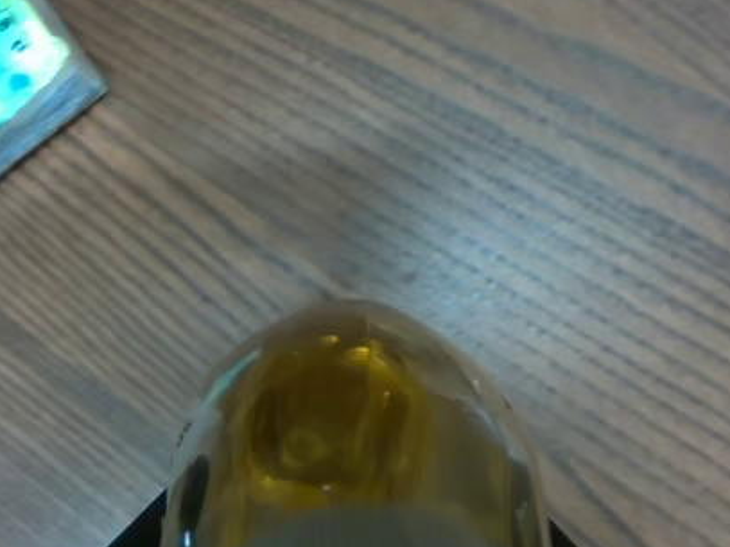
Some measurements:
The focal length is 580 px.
1. Calculate the distance from the surface at 599,6 to the surface at 553,284. Answer in inches. Format: JSON
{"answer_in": 3.5}
2. please estimate depth for the surface at 101,495
Answer in inches. Format: JSON
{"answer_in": 7.2}
3. Between the surface at 61,302 and the surface at 142,282, what's the distance (inches)? Format: JSON
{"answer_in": 1.1}
4. Does the surface at 599,6 sit beyond the 10 inches mark from the camera? Format: JSON
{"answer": false}
